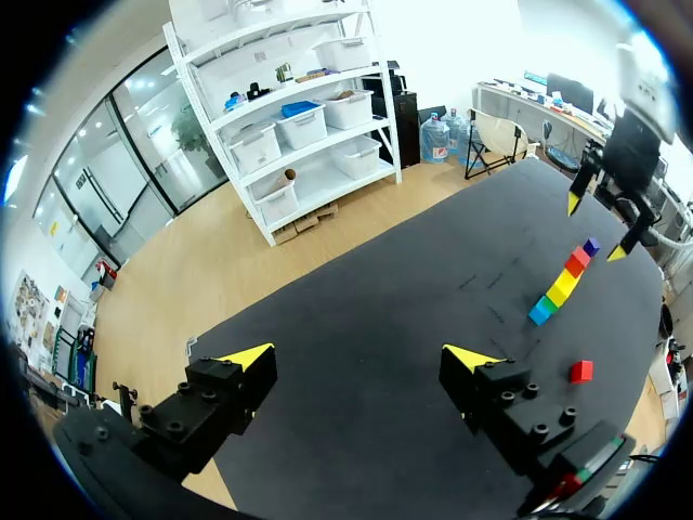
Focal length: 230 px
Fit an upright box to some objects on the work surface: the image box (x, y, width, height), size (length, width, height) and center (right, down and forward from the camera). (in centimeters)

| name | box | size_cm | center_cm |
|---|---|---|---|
| blue cube | [528, 302, 23, 23] | [3.4, 1.8, 3.4] | [30.1, 8.8, 25.7] |

